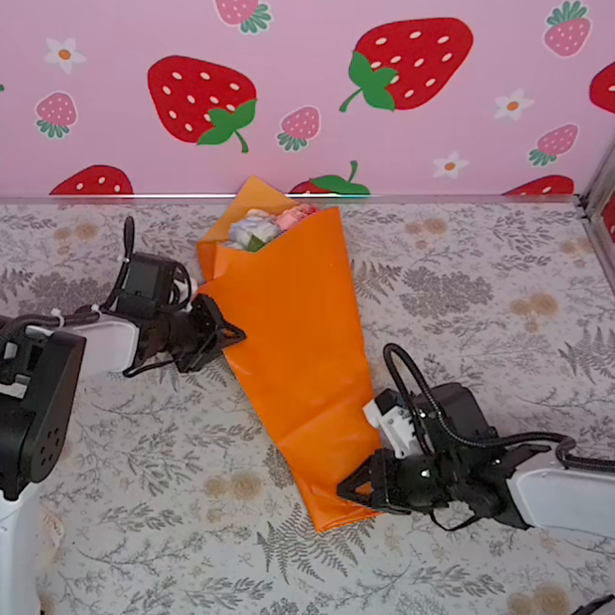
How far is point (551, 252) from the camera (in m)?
1.168
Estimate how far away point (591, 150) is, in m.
1.210
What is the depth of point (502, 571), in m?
0.838
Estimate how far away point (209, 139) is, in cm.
118.5
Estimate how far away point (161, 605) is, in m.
0.816
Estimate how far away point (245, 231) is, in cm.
110.4
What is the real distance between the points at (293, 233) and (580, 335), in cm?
47.2
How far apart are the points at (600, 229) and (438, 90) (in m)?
0.436
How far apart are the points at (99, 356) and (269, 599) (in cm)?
37.3
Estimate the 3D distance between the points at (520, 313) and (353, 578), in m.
0.504
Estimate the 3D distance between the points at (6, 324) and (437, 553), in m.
0.602
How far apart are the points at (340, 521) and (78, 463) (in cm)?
35.4
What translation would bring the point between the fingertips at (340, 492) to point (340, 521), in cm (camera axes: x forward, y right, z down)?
-1.4, -0.2, 3.2
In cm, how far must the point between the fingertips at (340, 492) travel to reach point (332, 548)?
6.9
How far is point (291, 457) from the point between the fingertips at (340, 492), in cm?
7.6
